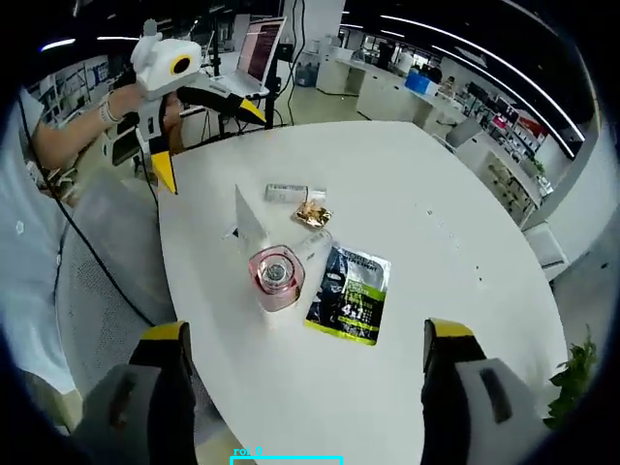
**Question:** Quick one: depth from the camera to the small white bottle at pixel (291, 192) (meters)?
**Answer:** 0.390 m.

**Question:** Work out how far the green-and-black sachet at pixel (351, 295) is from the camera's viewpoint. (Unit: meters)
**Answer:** 0.305 m.

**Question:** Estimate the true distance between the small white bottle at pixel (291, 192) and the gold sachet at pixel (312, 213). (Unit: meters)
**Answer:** 0.059 m.

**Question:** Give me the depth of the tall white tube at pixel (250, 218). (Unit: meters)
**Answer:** 0.153 m.

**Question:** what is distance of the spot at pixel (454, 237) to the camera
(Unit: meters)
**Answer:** 0.426 m.

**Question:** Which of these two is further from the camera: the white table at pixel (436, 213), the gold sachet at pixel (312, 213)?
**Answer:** The white table.

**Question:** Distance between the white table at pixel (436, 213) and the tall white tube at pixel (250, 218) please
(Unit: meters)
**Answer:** 0.498 m.

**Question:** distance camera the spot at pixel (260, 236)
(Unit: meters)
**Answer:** 0.149 m.

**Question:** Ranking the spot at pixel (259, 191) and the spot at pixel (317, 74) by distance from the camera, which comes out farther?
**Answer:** The spot at pixel (317, 74).

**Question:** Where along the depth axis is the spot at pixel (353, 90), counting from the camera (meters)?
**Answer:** 2.987 m.

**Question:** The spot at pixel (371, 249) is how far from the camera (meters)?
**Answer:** 0.370 m.

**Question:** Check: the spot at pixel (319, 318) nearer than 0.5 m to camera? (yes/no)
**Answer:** Yes.

